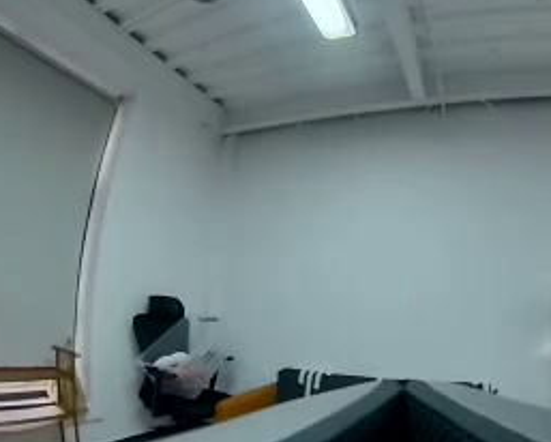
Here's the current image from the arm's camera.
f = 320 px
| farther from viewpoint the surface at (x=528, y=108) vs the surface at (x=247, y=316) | the surface at (x=247, y=316) |
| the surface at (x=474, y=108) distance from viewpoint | 2.1 m |
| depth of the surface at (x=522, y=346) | 1.5 m |
